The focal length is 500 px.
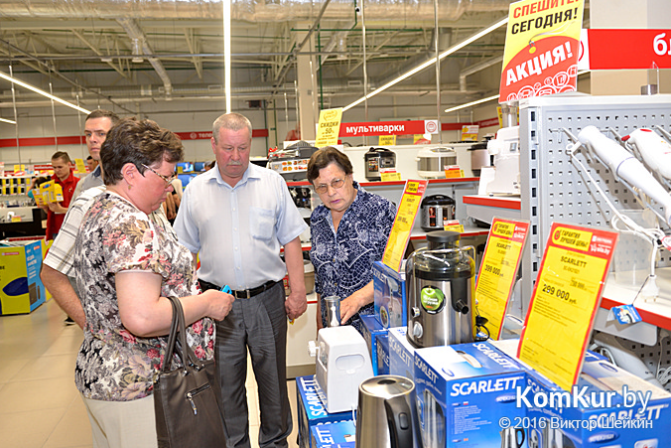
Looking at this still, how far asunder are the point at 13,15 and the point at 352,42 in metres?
9.17

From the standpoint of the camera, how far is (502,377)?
3.52ft

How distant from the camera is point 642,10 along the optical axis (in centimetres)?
428

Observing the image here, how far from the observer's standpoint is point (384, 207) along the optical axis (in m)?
2.57

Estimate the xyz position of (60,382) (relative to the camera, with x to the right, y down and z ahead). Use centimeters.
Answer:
(-252, 145, 451)

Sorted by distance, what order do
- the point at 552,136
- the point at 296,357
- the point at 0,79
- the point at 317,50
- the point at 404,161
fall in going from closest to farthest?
the point at 552,136, the point at 296,357, the point at 404,161, the point at 317,50, the point at 0,79

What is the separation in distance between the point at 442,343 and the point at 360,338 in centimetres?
33

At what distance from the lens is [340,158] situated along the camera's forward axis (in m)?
2.56

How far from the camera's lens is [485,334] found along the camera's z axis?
1.39 metres

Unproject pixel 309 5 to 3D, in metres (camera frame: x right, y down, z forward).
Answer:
(-0.48, -3.96, 8.97)

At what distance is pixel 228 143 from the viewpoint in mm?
2769

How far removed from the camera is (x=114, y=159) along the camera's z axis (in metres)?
1.67

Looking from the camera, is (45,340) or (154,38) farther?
(154,38)

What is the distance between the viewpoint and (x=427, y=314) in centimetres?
132

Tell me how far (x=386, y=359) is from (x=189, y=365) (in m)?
0.64

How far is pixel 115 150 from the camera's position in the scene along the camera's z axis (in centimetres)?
168

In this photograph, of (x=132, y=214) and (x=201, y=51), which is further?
(x=201, y=51)

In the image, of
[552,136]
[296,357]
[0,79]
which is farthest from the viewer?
[0,79]

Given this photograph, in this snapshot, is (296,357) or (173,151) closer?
(173,151)

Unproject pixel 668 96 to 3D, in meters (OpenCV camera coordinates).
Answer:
(1.05, -0.40, 1.57)

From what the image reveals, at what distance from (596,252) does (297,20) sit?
9.69 m

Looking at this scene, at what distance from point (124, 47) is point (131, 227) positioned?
16.5m

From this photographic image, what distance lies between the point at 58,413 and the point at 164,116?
1928 cm
